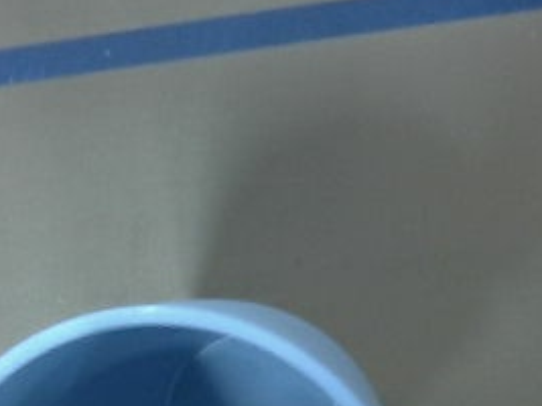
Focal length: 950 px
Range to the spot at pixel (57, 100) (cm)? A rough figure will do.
27 centimetres
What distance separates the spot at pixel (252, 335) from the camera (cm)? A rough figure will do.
15 centimetres
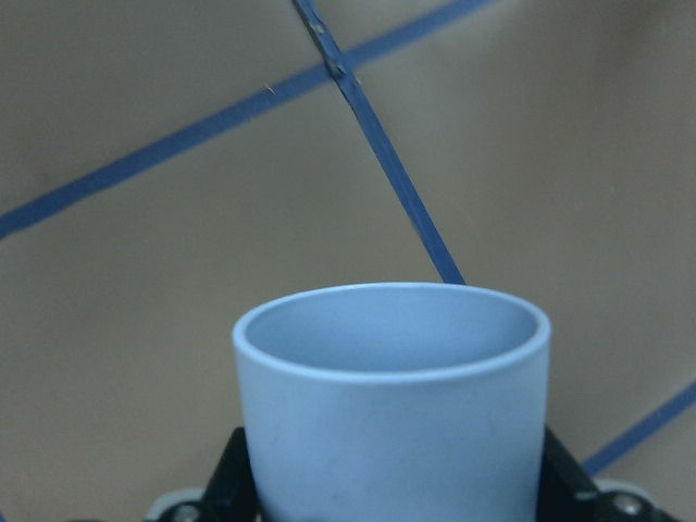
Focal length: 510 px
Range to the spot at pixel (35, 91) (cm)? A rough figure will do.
23 centimetres
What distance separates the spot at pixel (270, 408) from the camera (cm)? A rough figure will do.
15 centimetres
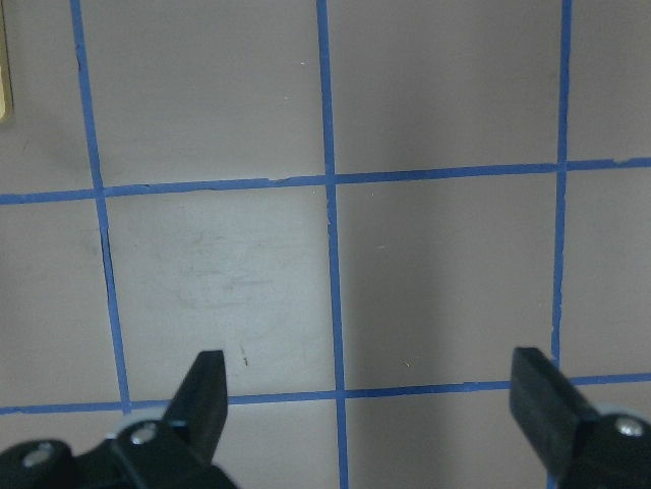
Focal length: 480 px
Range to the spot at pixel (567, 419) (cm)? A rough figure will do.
11 centimetres
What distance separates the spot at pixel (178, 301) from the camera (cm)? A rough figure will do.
51 centimetres
